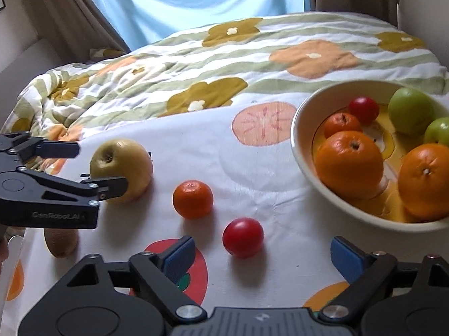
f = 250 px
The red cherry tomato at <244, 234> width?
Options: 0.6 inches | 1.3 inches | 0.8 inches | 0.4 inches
1.3 inches

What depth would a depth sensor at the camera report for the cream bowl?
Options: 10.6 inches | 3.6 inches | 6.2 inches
10.6 inches

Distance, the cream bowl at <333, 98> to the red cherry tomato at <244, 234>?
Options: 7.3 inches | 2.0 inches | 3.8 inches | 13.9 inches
7.3 inches

